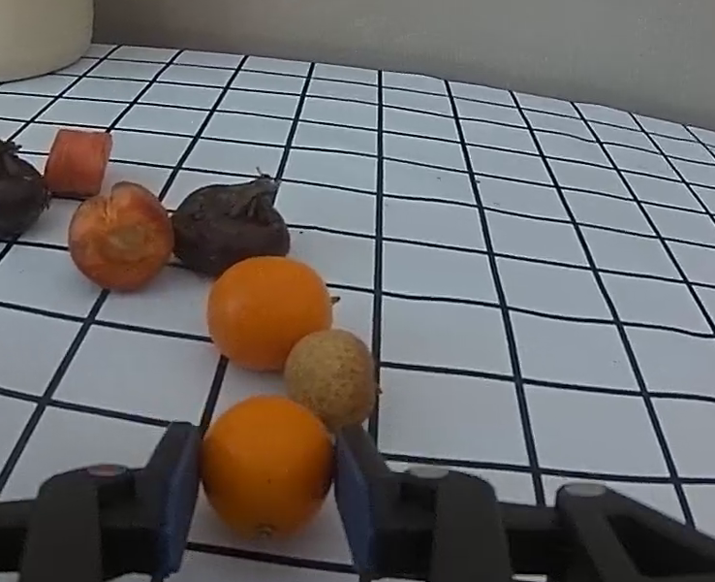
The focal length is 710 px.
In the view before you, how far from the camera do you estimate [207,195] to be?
0.260 m

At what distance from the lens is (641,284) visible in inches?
11.79

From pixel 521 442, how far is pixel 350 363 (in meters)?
0.060

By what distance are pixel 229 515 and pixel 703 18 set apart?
52.1 cm

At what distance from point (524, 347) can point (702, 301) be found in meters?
0.105

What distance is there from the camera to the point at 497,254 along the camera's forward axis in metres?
0.302

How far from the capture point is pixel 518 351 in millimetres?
247

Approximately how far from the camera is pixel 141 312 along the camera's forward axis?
0.236 m

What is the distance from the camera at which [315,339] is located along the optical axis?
0.648 feet

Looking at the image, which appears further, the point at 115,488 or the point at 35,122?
the point at 35,122

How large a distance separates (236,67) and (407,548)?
420 mm

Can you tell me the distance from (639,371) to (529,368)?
45mm

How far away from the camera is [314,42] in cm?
51.3

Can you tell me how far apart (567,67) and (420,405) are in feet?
1.263

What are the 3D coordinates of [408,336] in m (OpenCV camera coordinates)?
(0.017, 0.015, 0.246)

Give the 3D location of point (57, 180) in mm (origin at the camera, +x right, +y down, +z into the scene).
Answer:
(-125, -46, 282)

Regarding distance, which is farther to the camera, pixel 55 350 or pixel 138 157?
pixel 138 157

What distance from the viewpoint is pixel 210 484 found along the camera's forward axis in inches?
5.38

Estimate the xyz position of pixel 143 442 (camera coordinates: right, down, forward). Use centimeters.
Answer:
(-5.7, 4.2, 18.8)

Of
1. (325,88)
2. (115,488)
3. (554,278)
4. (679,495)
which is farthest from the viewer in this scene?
(325,88)

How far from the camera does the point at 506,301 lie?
0.893 ft

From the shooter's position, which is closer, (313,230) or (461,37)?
(313,230)

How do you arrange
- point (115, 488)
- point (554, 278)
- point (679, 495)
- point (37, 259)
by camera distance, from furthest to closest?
point (554, 278)
point (37, 259)
point (679, 495)
point (115, 488)
